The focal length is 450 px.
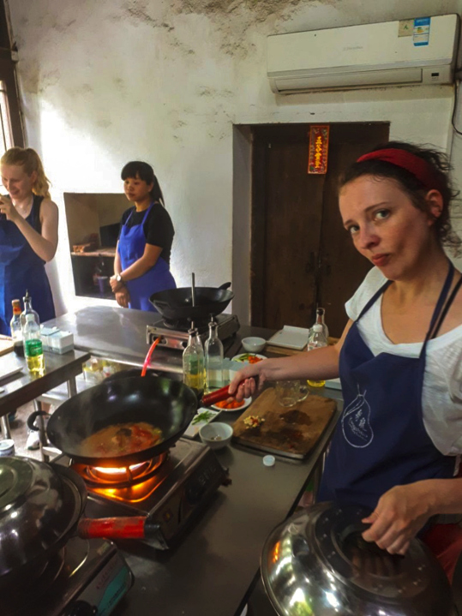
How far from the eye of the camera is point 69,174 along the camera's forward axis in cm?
407

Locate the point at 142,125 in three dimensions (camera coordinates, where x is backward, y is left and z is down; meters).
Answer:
(-3.62, 0.71, -1.46)

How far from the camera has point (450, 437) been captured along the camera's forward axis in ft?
3.22

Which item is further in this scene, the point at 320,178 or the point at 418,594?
the point at 320,178

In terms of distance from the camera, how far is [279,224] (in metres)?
3.68

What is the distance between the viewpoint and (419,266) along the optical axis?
1.04m

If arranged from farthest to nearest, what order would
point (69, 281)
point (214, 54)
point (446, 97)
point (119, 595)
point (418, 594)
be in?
point (69, 281) → point (214, 54) → point (446, 97) → point (119, 595) → point (418, 594)

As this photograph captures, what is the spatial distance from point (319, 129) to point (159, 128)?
125cm

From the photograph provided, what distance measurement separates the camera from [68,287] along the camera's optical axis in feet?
14.4

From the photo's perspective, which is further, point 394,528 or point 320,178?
point 320,178

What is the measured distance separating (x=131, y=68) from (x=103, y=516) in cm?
347

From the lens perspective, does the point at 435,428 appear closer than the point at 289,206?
Yes

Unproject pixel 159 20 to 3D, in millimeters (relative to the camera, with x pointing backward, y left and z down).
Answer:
(-3359, 529, -2142)

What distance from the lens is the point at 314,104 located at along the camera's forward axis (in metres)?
2.99

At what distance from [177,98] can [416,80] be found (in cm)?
172

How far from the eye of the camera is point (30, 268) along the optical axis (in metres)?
2.94

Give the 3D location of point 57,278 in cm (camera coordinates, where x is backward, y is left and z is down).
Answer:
(-444, 171, -29)

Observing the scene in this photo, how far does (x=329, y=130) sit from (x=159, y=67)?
138cm

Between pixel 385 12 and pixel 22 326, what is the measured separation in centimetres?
270

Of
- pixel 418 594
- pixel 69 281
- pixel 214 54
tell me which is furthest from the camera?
pixel 69 281

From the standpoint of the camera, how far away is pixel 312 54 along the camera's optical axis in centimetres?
277

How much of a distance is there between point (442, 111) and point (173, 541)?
2.72m

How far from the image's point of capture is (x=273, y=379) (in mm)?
1424
